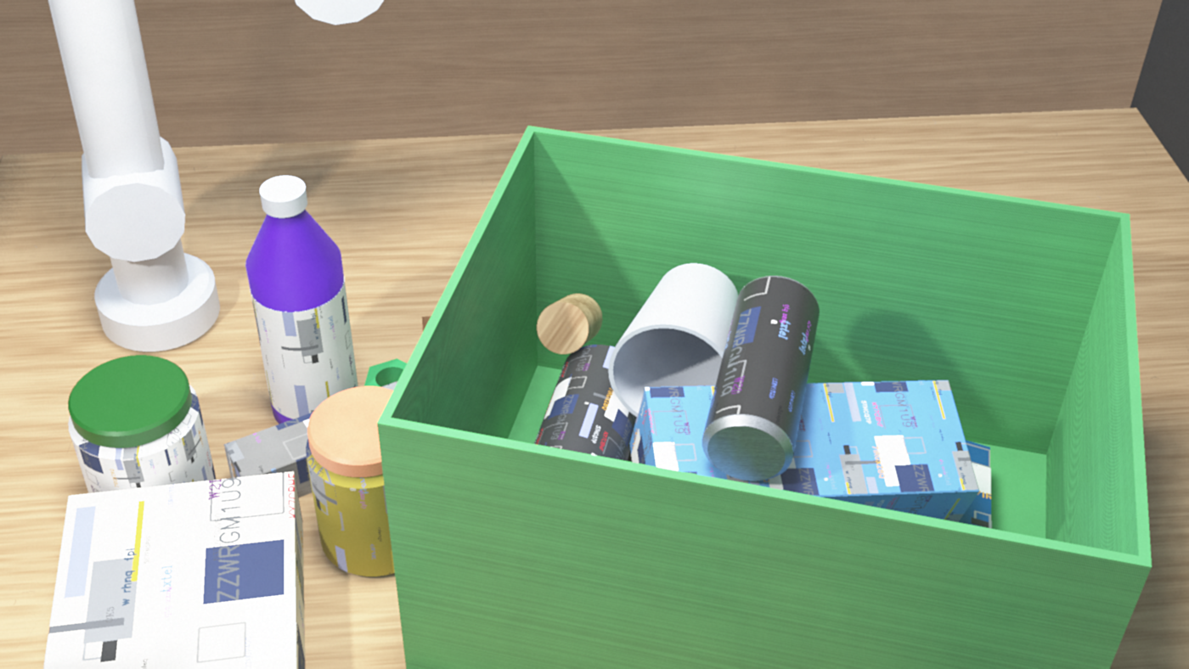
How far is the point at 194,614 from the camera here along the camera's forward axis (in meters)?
0.89

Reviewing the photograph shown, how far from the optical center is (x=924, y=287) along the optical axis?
99.5cm

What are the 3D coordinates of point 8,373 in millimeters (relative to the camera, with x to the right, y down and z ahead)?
(-455, 30, 1122)

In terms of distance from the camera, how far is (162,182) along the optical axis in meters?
1.06

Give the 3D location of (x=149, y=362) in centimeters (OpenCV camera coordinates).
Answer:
(-30.3, 1.9, 98.6)

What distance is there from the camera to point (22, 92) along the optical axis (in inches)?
104.34

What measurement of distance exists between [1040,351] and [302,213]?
517 millimetres

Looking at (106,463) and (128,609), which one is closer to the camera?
(128,609)

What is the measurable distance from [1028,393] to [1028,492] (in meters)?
0.07

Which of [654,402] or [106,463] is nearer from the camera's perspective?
[654,402]

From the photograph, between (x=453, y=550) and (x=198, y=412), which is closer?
(x=453, y=550)

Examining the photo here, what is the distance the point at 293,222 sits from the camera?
973 mm

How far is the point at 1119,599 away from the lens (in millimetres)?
726

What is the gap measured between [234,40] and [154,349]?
179.9cm

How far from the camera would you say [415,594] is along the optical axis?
0.86 metres

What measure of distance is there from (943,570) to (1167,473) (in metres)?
0.40

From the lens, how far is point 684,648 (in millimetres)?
836
